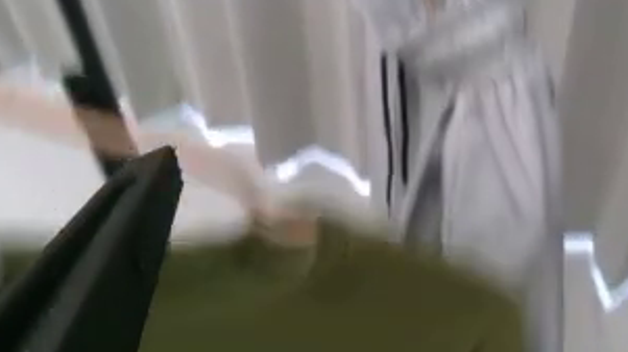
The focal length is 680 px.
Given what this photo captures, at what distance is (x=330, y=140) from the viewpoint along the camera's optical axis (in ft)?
5.176

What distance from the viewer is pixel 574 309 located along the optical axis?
1.295m

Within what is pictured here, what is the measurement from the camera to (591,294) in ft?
4.349

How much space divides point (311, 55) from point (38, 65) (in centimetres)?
91.6

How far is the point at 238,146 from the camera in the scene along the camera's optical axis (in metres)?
1.727

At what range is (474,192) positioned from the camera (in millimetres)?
331

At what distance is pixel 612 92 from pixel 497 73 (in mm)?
885

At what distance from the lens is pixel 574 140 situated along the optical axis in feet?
3.890

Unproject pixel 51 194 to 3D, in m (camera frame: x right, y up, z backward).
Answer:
(-0.621, -0.045, -1.680)

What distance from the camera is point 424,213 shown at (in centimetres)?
35.8

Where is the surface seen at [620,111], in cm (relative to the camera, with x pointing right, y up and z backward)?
(52.3, 11.1, -109.8)

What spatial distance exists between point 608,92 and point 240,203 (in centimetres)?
84.9

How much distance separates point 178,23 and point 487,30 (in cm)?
132.6

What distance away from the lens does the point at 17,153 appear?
1794 millimetres

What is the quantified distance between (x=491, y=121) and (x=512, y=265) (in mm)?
73

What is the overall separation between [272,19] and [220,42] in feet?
0.585

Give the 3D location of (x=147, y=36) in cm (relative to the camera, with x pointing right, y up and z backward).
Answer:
(-38.8, 33.1, -164.2)

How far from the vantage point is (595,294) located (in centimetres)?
132.5
